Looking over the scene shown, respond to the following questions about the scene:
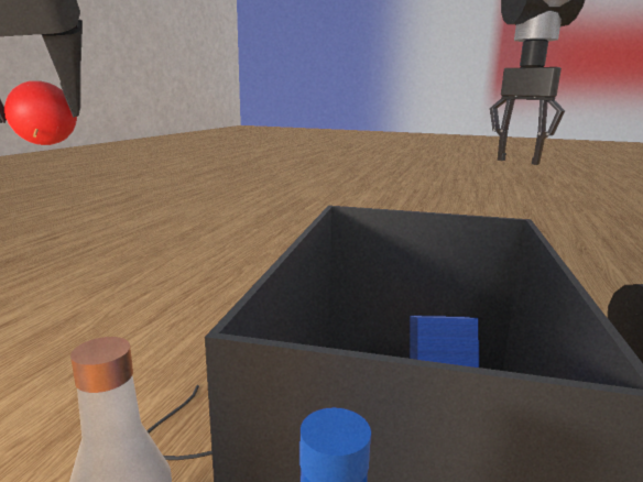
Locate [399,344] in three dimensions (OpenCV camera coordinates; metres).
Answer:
(0.111, 0.149, 0.683)

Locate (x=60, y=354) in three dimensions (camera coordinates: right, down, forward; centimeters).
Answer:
(-37.7, 16.4, 68.3)

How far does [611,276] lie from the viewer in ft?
3.37

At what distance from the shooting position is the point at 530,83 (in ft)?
2.81

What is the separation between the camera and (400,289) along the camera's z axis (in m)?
0.66

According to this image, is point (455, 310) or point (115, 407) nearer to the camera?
point (115, 407)

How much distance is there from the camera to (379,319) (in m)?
0.68

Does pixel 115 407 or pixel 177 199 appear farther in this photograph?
pixel 177 199

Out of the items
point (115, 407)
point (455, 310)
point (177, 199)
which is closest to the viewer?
point (115, 407)

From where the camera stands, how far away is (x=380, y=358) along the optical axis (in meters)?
0.28

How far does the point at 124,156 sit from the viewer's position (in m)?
2.66

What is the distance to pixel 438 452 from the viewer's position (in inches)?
11.24

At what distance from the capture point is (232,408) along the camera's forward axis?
1.018ft

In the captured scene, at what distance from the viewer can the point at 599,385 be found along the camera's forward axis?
10.12 inches

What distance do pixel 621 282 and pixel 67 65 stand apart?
1056mm

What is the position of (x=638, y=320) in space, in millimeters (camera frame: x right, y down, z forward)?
(371, 94, 560)

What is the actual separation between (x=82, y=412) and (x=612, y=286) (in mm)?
1019

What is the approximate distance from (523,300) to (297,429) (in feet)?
1.23

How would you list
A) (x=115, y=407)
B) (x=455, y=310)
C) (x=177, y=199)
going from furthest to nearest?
(x=177, y=199)
(x=455, y=310)
(x=115, y=407)

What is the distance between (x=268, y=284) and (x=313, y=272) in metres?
0.17

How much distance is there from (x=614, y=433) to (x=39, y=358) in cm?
70.0

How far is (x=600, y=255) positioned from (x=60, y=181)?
193.2 centimetres
